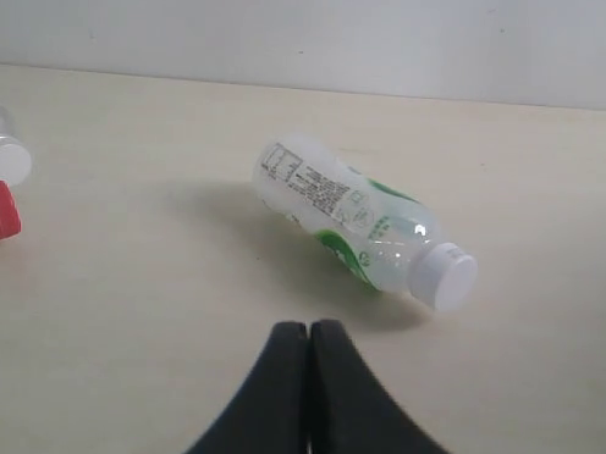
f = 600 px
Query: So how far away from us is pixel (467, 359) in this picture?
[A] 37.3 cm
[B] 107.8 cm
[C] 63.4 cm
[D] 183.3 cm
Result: A
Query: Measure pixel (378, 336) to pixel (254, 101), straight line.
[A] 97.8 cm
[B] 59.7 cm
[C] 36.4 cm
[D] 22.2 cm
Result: C
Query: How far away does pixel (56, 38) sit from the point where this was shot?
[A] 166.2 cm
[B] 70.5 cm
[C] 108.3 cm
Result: B
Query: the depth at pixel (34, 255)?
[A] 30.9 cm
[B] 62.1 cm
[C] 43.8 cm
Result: C
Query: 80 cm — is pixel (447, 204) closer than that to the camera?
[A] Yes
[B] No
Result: A
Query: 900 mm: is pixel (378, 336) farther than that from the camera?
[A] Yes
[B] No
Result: B
